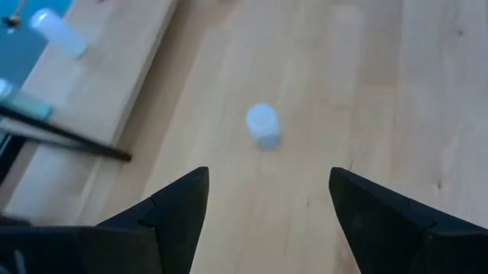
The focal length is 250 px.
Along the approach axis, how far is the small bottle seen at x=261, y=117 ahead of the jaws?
150 millimeters.

